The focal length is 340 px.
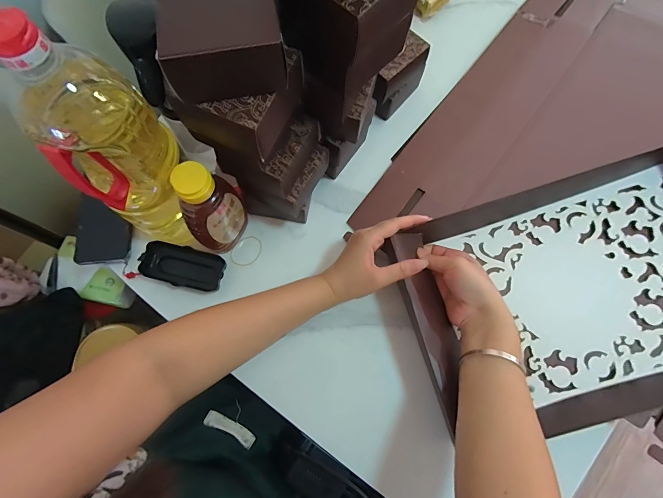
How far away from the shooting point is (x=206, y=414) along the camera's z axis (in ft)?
1.37

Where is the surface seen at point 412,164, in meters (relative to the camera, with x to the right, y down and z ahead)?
(0.119, -0.124, 0.526)

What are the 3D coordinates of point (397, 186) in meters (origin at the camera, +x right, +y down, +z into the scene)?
(0.096, -0.090, 0.515)

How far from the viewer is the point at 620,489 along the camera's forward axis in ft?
3.42

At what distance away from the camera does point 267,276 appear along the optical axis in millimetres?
482

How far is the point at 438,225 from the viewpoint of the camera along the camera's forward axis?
1.579ft

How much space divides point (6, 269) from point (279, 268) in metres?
0.41

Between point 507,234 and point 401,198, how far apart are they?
0.488 feet

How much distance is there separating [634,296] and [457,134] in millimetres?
314

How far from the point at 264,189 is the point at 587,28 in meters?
0.59

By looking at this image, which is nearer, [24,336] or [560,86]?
[24,336]

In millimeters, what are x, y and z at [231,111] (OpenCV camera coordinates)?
(-84, -113, 287)

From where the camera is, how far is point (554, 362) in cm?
42.7

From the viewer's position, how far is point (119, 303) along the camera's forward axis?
1.841 ft

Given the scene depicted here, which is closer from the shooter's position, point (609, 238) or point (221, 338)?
point (221, 338)

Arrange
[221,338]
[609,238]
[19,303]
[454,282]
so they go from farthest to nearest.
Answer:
1. [19,303]
2. [609,238]
3. [454,282]
4. [221,338]

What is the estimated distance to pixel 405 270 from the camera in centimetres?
40.0

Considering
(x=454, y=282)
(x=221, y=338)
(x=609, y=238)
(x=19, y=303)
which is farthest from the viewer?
(x=19, y=303)

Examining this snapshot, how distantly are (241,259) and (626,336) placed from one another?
0.50m

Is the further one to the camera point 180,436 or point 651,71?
point 651,71

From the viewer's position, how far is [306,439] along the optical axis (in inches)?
15.52

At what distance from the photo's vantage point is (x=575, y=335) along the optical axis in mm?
432

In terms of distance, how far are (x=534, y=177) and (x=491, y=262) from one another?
0.501 ft
